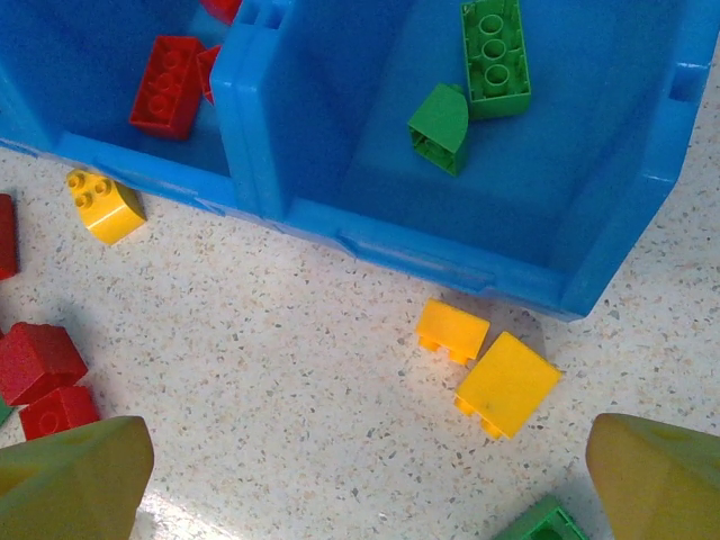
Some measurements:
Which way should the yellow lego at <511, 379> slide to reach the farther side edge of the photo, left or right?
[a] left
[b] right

[a]

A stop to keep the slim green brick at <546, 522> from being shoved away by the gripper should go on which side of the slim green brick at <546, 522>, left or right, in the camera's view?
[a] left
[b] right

[b]

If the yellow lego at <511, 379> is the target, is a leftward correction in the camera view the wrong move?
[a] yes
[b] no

[a]

